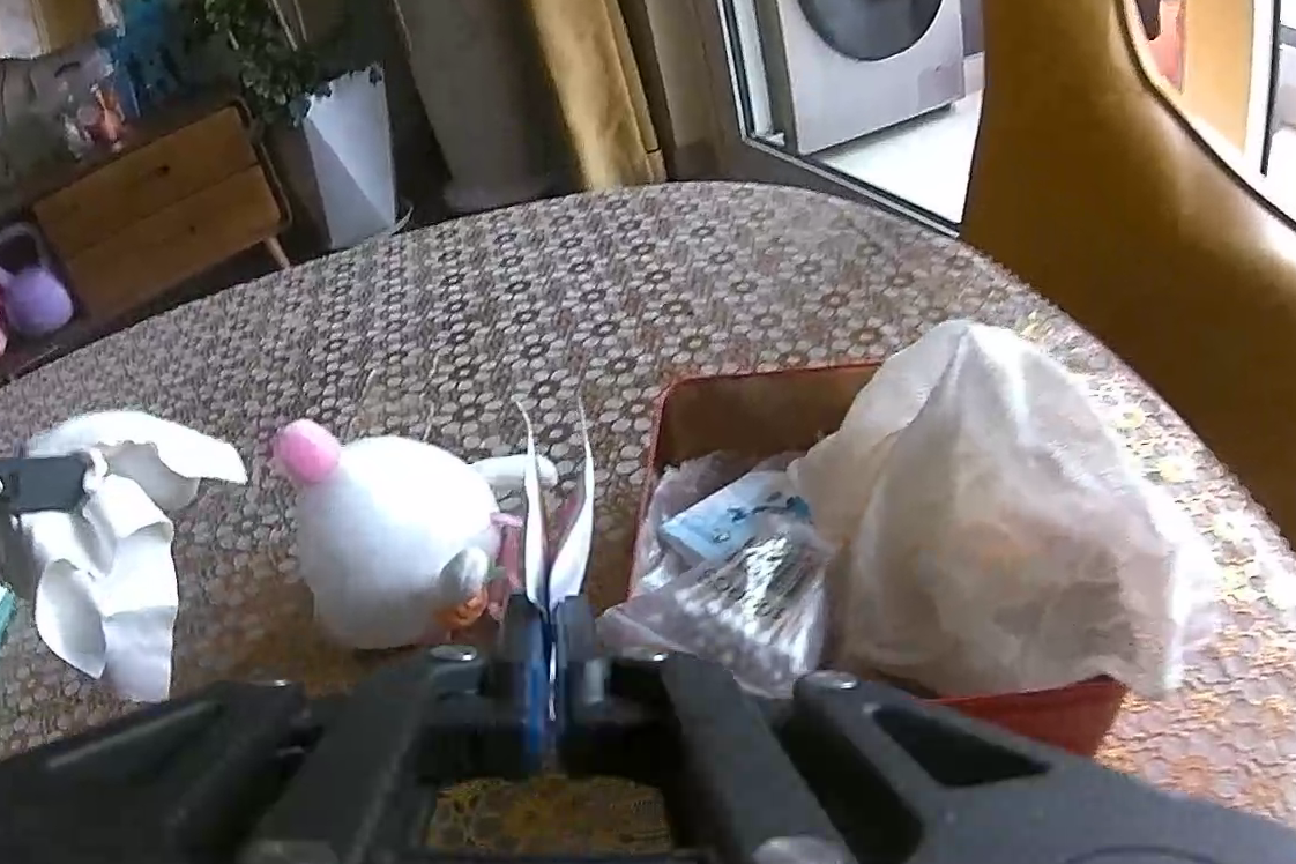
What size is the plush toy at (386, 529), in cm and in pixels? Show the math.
Actual size ≈ 9.0 cm
Edge pixels: (367, 647), (402, 438)
Size in the image = sqrt((402 - 367)^2 + (647 - 438)^2) = 212 px
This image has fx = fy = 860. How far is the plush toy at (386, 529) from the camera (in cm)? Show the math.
Depth = focal length * actual size / size in the image = 860 * 9.0 / 212 = 36.5 cm
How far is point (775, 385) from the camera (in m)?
0.371
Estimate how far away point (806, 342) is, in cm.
48.0
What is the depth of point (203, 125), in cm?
158.0
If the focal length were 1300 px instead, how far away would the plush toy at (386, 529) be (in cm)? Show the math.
Depth = focal length * actual size / size in the image = 1300 * 9.0 / 212 = 55.2 cm
